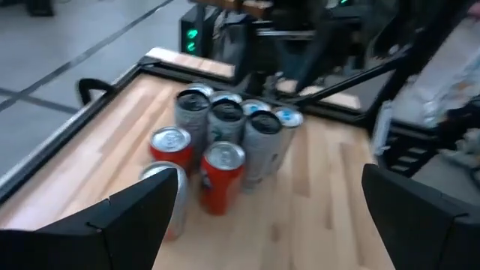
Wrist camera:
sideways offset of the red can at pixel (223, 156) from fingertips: left 0.037 m
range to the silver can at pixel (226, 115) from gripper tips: 0.271 m
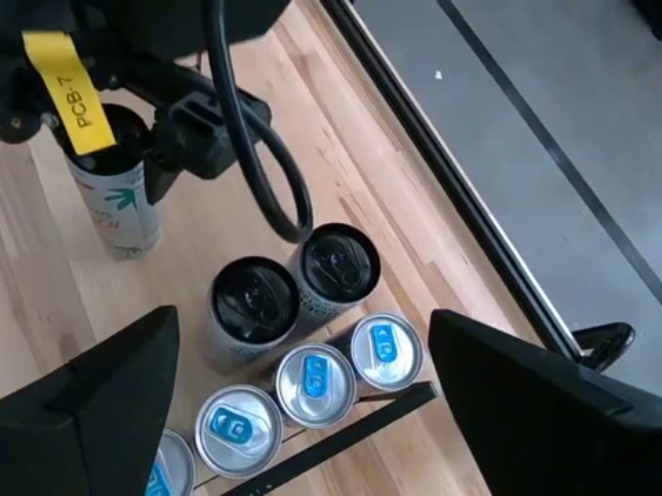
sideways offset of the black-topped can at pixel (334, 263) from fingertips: right 0.029 m
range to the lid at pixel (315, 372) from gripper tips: 0.182 m
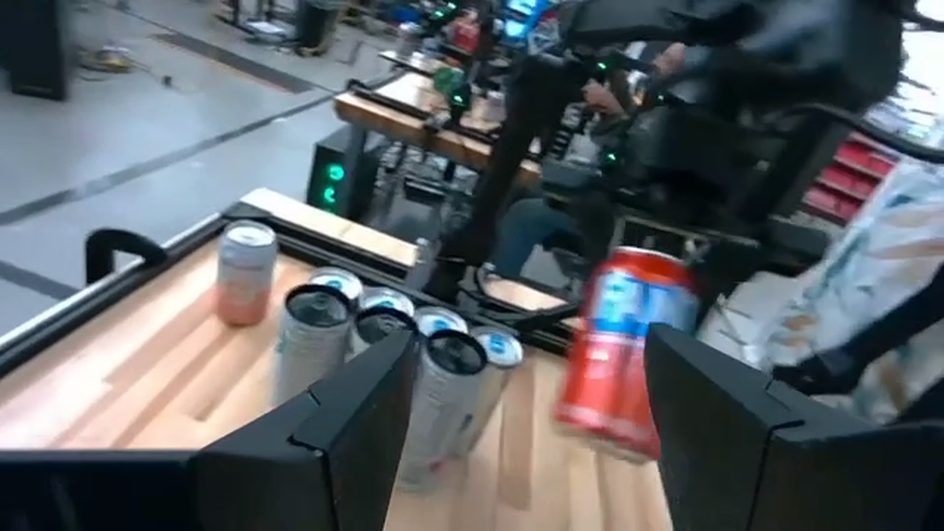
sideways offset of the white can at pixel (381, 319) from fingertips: left 0.089 m
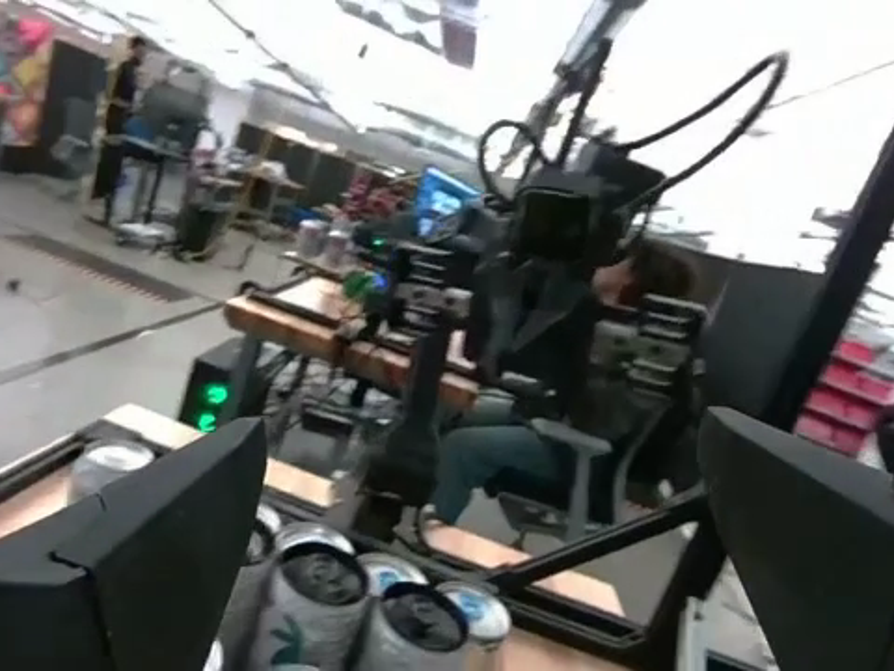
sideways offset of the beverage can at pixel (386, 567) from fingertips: left 0.030 m
